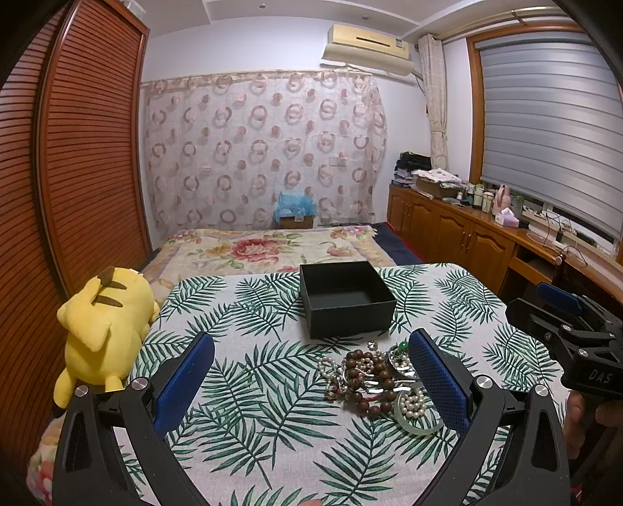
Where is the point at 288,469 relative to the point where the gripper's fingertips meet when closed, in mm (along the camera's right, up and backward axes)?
(-22, -163, -38)

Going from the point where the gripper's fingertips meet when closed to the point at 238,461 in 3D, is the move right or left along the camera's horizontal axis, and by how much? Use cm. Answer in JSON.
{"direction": "left", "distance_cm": 7.2}

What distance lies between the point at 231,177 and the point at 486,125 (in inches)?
91.35

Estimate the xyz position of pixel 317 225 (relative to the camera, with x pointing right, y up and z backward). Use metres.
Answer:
(0.063, 0.387, -2.325)

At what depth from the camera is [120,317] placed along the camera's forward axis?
1.576 ft

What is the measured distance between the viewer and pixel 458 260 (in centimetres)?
146.1

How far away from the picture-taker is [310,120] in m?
1.89

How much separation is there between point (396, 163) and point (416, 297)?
2.19m

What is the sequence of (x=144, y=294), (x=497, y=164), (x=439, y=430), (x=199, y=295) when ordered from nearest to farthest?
(x=439, y=430) < (x=199, y=295) < (x=144, y=294) < (x=497, y=164)

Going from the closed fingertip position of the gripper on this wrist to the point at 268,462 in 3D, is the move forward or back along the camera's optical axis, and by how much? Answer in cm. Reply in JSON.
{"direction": "forward", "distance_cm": 4.4}

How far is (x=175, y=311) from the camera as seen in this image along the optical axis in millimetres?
377

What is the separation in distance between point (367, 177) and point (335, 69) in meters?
1.15

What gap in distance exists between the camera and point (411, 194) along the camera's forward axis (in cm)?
195.6

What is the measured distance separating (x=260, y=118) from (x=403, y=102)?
143.9 cm

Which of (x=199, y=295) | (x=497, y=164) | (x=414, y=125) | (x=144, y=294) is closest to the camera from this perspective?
(x=199, y=295)

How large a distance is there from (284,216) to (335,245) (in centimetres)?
84.3

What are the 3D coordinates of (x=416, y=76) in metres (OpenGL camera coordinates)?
(1.118, 2.004, -1.769)

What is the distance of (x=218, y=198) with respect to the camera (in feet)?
6.67

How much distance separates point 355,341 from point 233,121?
2.12m

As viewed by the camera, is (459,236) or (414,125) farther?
(414,125)

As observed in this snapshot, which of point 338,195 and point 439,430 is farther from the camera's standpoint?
point 338,195

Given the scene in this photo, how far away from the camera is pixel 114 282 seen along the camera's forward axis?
0.52 meters

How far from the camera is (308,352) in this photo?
31.6 centimetres

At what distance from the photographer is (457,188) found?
1585mm

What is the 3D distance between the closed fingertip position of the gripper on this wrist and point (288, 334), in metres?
0.23

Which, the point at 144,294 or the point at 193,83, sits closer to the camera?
the point at 144,294

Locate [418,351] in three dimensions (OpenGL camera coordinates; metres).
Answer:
(0.050, -0.040, -0.099)
